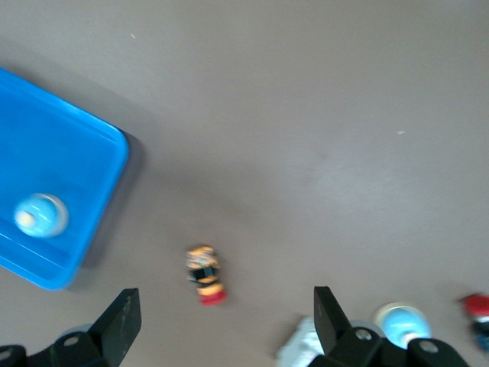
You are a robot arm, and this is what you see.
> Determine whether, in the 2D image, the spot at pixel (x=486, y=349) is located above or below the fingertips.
below
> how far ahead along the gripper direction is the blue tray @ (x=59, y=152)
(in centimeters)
29.3 cm
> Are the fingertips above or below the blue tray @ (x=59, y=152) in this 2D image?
below
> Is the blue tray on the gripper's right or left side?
left
